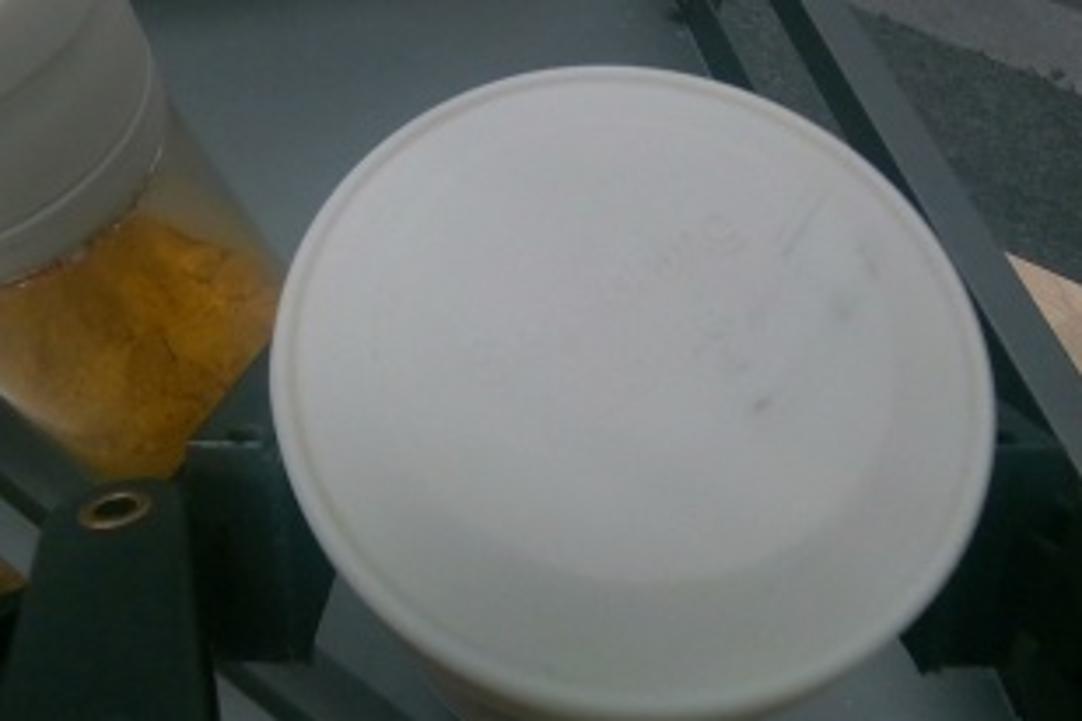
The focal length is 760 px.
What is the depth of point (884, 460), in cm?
6.6
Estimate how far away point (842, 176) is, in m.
0.078
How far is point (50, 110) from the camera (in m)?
0.086
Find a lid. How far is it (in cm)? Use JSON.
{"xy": [635, 404], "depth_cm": 6.8}
